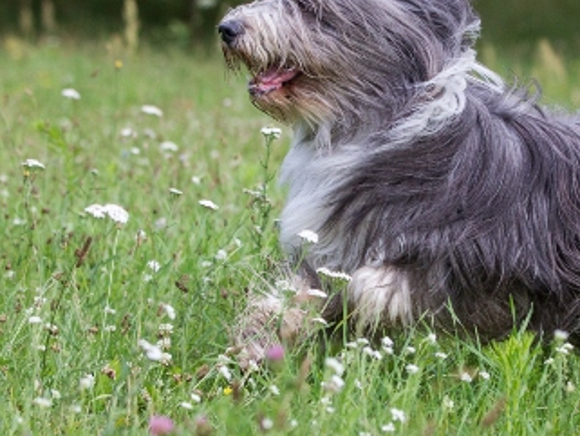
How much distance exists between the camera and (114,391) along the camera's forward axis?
11.1ft

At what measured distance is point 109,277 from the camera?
4.15m

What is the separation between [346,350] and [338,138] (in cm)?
72

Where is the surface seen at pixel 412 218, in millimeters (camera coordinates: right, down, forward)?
(366, 0, 3804)

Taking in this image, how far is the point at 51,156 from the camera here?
19.3ft

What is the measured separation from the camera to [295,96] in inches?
156

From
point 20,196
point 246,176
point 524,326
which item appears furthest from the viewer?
point 246,176

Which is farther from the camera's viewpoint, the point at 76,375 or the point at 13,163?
the point at 13,163

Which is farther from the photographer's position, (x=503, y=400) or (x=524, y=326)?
(x=524, y=326)

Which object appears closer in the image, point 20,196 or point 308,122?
point 308,122

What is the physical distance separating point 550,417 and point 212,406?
3.01 ft

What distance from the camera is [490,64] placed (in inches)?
427

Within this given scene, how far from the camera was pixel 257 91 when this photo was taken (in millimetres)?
3958

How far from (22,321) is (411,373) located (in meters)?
1.13

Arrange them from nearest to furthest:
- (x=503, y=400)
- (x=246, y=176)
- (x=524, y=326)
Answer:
(x=503, y=400), (x=524, y=326), (x=246, y=176)

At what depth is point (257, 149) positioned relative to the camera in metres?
7.05

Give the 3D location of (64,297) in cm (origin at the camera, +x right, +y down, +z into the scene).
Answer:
(-68, 24, 394)

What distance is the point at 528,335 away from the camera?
3656 mm

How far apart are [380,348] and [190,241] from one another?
1091 mm

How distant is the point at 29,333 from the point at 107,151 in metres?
2.61

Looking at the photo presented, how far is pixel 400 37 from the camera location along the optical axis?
13.0 feet

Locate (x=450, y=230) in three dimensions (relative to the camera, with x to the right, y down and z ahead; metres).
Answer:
(0.48, 0.04, 3.80)

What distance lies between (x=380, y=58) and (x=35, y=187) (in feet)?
6.61
